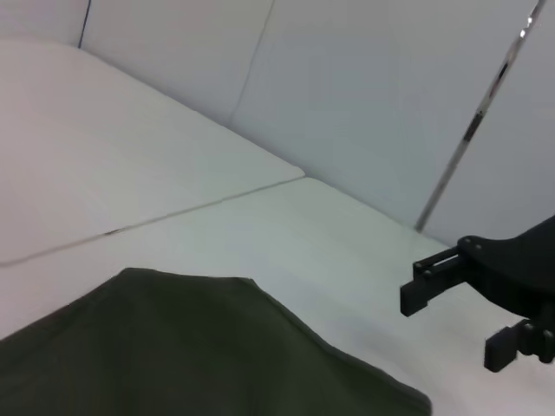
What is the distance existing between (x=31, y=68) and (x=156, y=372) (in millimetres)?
664

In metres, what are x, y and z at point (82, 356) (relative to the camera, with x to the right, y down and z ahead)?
(-0.123, 0.094, 0.346)

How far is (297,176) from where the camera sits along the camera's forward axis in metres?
0.877

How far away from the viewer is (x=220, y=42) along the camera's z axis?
962 millimetres

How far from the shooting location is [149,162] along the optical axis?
2.260 ft

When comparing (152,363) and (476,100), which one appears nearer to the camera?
(152,363)

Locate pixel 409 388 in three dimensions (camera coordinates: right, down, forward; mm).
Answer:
(111, 142, 427)

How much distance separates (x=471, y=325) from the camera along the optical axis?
1.998 ft

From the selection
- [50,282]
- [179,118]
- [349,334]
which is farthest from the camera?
[179,118]

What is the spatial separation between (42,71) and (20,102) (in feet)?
0.584

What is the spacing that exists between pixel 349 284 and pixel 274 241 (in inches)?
3.95

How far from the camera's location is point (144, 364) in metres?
0.360

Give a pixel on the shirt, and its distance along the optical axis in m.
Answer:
(192,355), 0.384 m

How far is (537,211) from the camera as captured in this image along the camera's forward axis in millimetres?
772

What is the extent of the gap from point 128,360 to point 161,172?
0.353m

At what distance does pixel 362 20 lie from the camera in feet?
2.735

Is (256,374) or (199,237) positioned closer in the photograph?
(256,374)

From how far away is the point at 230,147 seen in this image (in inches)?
34.55
